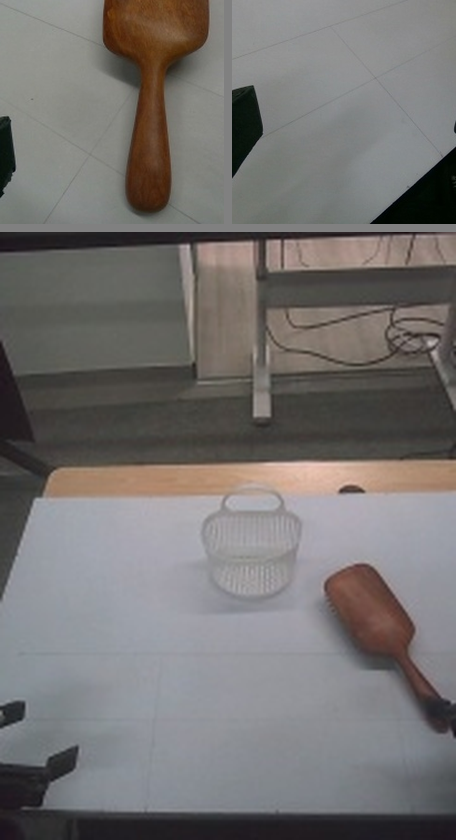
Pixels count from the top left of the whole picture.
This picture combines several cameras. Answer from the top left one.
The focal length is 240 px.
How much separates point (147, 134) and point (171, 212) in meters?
0.06

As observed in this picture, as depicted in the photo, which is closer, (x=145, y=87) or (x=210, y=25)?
(x=145, y=87)

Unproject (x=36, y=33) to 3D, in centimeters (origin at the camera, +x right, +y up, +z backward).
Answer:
(-7.9, 8.2, -25.0)

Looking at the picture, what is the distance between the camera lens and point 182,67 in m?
0.21

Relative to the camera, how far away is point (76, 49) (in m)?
0.23

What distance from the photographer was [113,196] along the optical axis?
0.17 metres

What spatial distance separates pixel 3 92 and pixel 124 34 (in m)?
0.13

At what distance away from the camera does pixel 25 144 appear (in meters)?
0.20

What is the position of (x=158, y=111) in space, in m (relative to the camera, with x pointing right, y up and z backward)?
(0.032, 0.000, -0.167)

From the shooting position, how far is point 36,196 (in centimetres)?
18.1

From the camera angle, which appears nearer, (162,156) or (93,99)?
(162,156)

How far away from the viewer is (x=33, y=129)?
20.4cm

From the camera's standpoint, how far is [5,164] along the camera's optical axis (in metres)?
0.08

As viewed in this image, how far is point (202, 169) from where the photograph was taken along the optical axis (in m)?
0.17

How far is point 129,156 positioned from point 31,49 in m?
0.15

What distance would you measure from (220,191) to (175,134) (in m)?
0.05
